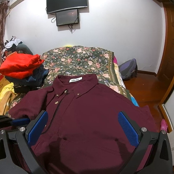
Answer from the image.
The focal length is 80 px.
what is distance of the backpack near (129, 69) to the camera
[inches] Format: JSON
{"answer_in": 50.0}
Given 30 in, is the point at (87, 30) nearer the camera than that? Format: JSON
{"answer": false}
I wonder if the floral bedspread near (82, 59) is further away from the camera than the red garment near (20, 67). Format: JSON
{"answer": true}
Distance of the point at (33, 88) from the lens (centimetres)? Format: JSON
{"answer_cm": 40.3}
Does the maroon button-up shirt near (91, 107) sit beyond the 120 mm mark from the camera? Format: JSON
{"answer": true}
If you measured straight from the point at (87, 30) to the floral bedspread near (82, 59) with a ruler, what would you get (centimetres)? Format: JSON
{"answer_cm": 88.1}
